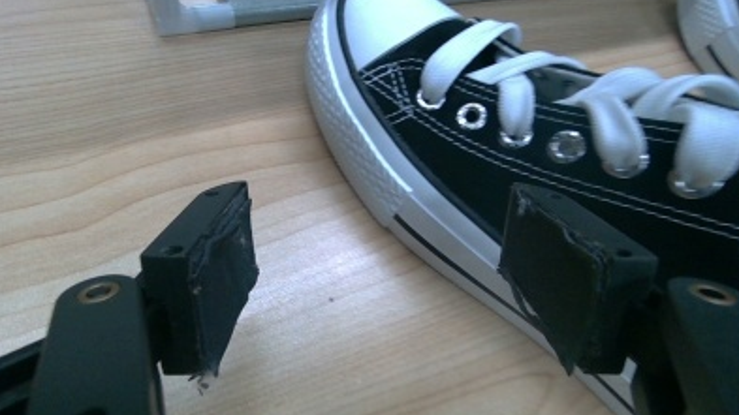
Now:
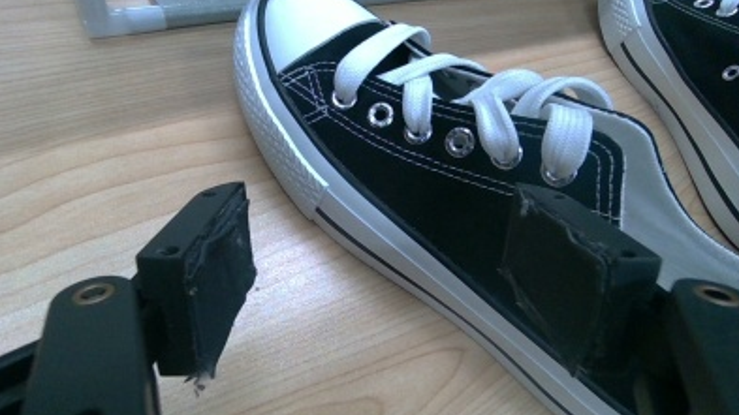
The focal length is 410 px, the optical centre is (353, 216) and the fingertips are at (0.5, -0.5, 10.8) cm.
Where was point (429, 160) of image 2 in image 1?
[528, 166]
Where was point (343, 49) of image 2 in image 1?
[429, 46]
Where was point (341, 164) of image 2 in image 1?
[427, 168]
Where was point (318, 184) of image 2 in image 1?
[401, 190]
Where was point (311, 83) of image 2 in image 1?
[394, 81]
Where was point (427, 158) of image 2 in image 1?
[526, 164]
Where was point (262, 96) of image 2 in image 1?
[341, 95]
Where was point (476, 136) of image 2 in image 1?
[589, 140]
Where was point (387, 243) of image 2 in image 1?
[475, 255]
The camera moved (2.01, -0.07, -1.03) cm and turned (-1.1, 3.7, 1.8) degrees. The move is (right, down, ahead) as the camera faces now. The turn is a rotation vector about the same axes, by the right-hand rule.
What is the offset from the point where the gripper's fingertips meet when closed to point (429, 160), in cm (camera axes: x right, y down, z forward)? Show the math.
Match in image 1: (528, 166)
Lens distortion: small
Corrected for the turn = (528, 166) rotated by (1.1, -3.7, -1.8) degrees = (496, 154)
Shift in x = 496 - 429 = 67 px
Pixels from centre = 496 - 353 = 143 px
Depth = (focal length · move right - pixels from centre · move ahead) / shift = (410 · 2.01 - 143 · (-1.03)) / 67 = (824.1 - (-147.29)) / 67 = 971.39 / 67 = 14.5 cm
Right of the camera = (x - centre x) · depth / focal length = (429 - 353) · 14.5 / 410 = 2.7 cm
Down from the camera = (y - centre y) · depth / focal length = (160 - 216) · 14.5 / 410 = -2.0 cm
Offset = (right, down, depth) - fingertips = (2.7, -2.0, 14.5) - (0.5, -0.5, 10.8) = (2.2, -1.5, 3.7) cm
Between the fingers? no
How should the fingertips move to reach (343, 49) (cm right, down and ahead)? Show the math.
Match in image 1: (429, 46)
Lens distortion: small
Corrected for the turn = (429, 46) rotated by (1.1, -3.7, -1.8) degrees = (397, 36)
Shift in x = 397 - 343 = 54 px
Pixels from centre = 397 - 353 = 44 px
Depth = (focal length · move right - pixels from centre · move ahead) / shift = (410 · 2.01 - 44 · (-1.03)) / 54 = (824.1 - (-45.32)) / 54 = 869.42 / 54 = 16.1 cm
Right of the camera = (x - centre x) · depth / focal length = (343 - 353) · 16.1 / 410 = -0.4 cm
Down from the camera = (y - centre y) · depth / focal length = (49 - 216) · 16.1 / 410 = -6.6 cm
Offset = (right, down, depth) - fingertips = (-0.4, -6.6, 16.1) - (0.5, -0.5, 10.8) = (-0.9, -6.1, 5.3) cm
Between the fingers? no
